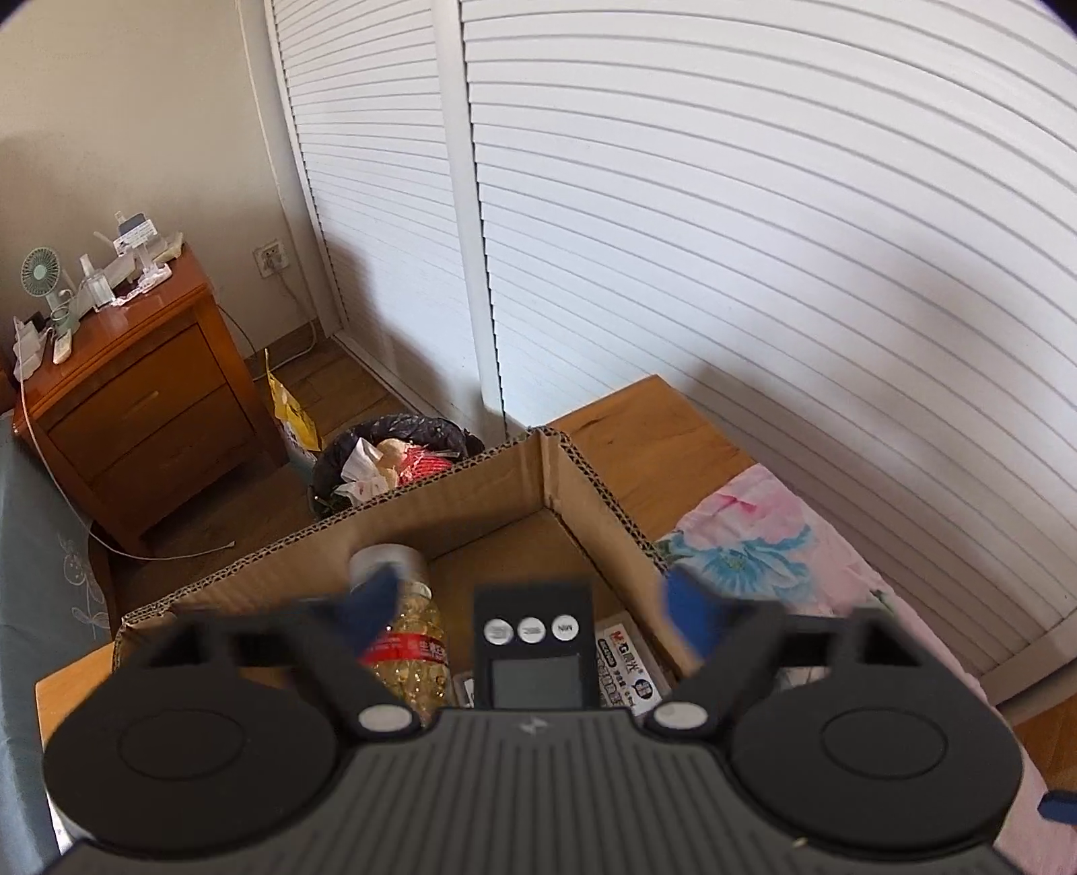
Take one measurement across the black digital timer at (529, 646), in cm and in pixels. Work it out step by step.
Physical size ≈ 3.2 cm
Endpoints: (474, 648), (594, 644)
Size in pixels = √((594 - 474)² + (648 - 644)²) = 120 px
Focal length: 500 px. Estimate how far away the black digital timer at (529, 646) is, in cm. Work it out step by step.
Distance from the camera = focal length × physical size / size in pixels = 500 × 3.2 / 120 = 13.3 cm
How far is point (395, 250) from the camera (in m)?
0.848
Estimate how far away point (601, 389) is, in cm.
57.5
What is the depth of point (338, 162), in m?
0.822
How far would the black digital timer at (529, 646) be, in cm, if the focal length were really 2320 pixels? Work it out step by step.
Distance from the camera = focal length × physical size / size in pixels = 2320 × 3.2 / 120 = 61.9 cm
